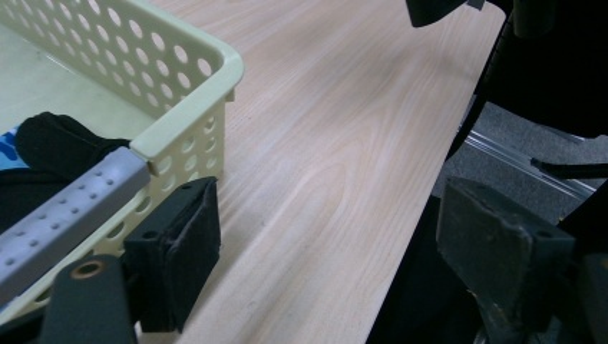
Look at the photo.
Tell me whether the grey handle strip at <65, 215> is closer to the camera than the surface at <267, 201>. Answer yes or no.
Yes.

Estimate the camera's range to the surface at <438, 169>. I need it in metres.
0.236 m.

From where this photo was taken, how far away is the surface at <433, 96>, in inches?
11.3 in.

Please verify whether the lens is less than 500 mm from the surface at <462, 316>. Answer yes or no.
Yes.

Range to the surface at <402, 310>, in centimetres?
29.6 cm.

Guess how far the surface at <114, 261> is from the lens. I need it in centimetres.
6.3 cm.

